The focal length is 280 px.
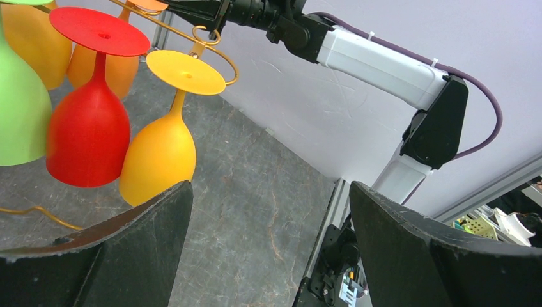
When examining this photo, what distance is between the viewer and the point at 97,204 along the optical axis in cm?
47.5

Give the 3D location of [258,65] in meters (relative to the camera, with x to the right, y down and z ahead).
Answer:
(-0.049, -0.259, 0.805)

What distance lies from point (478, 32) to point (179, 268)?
29.99 inches

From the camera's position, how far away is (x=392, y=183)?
46.4cm

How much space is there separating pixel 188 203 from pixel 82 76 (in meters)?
0.365

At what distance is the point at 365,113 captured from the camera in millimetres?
756

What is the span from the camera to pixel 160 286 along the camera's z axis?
0.106 m

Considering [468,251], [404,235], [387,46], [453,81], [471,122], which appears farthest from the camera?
[471,122]

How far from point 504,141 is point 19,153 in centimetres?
90.7

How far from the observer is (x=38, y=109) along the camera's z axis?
0.271 metres

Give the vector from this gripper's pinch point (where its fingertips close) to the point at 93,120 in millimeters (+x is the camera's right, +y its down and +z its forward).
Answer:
(-180, -53, 126)

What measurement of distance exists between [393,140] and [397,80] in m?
0.407

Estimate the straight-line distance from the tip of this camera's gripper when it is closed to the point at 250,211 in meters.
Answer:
0.495

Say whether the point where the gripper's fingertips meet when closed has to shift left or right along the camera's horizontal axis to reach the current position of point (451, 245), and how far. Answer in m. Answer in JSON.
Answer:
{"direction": "right", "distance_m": 0.046}

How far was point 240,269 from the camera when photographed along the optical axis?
1.732 feet

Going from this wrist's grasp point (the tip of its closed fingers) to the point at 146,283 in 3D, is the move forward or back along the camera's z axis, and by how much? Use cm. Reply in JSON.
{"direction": "back", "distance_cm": 5.5}

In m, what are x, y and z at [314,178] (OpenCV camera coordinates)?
(0.116, 0.071, 0.827)

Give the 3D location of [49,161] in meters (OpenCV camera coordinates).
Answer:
(-0.248, 0.008, 0.300)

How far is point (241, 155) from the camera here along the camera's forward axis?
732mm

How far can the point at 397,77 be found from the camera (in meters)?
0.392

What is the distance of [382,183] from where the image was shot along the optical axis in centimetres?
47.5

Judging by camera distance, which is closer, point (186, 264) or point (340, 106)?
point (186, 264)

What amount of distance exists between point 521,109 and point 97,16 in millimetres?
812

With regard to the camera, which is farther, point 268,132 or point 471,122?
point 268,132

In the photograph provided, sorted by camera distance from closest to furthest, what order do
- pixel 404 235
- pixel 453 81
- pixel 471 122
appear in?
pixel 404 235 → pixel 453 81 → pixel 471 122

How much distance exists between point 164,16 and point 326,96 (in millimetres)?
541

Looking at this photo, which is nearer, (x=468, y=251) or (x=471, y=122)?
(x=468, y=251)
